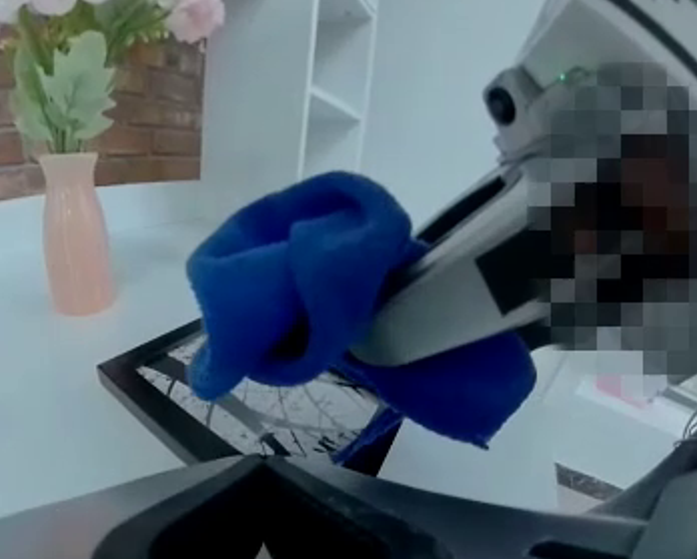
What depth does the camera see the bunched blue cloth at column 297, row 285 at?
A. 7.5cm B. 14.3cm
A
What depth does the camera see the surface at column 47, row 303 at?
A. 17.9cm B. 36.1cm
A
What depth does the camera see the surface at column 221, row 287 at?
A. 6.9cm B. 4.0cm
A
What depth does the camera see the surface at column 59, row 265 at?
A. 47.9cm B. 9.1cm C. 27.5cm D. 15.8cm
D
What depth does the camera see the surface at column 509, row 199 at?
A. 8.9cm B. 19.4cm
A
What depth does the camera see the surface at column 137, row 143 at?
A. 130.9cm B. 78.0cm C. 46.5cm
C
